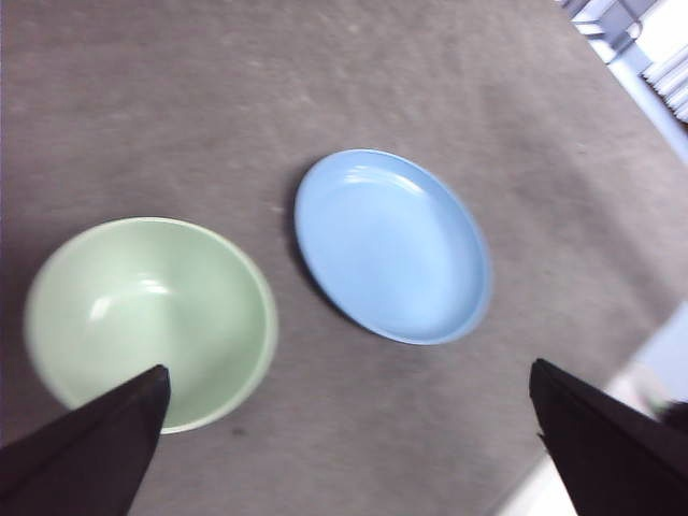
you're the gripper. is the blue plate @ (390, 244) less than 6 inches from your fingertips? No.
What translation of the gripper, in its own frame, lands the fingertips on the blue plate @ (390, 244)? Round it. Right by 4 centimetres; down by 8 centimetres; forward by 34 centimetres.
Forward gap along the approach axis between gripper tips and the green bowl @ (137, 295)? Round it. ~22 centimetres.
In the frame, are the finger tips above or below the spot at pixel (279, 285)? Below.
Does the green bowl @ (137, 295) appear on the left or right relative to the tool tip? Left.
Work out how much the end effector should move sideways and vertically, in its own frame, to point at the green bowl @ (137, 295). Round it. Left by 16 centimetres; down by 8 centimetres.
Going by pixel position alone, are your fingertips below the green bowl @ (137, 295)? Yes.
